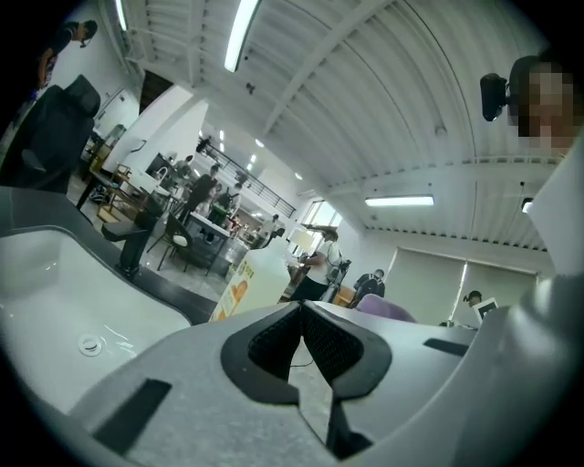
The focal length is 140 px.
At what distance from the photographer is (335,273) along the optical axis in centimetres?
171.5

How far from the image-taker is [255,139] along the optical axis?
2422mm

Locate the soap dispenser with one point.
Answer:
(244,285)

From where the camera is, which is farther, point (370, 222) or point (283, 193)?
point (283, 193)

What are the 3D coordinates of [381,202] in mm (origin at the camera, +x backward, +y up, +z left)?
(-2222, 579, -1485)

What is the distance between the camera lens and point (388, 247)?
11.426 feet

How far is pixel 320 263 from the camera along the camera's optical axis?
172.6cm

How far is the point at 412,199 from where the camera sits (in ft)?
5.58

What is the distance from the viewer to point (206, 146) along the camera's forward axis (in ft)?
16.32

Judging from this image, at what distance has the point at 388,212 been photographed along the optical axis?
9.590 feet

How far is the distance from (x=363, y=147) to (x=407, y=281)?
3.16m

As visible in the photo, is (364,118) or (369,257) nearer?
(364,118)

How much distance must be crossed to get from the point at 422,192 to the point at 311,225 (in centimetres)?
409.2

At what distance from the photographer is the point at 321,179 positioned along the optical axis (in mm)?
3221

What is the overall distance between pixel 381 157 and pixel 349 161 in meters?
0.60

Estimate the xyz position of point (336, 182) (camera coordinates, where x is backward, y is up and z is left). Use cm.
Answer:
(-308.5, 121.6, -88.6)

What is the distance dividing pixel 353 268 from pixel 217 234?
3.77 meters

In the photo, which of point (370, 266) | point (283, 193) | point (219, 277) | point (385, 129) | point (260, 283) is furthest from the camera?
point (283, 193)
